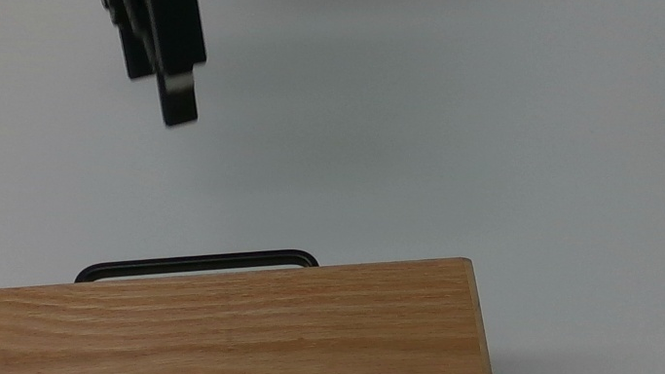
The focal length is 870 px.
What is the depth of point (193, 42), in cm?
50.3
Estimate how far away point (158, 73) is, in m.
0.528
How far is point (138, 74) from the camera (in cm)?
61.9
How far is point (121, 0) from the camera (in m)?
0.576
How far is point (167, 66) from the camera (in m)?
0.502
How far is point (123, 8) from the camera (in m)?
0.584
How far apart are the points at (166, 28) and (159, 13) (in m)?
0.010
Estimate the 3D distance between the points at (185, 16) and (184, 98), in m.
0.059
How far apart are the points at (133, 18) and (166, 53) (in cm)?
4.0
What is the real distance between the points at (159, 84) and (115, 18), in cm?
9.3
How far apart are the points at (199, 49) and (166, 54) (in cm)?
2.0
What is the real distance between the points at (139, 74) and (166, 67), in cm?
12.3
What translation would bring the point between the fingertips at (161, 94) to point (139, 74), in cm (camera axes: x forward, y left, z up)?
3.2, 2.0, 1.8
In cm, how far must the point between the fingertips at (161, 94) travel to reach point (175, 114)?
5.5
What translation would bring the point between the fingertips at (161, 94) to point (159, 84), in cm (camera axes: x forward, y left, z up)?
-5.6, -0.7, 0.0
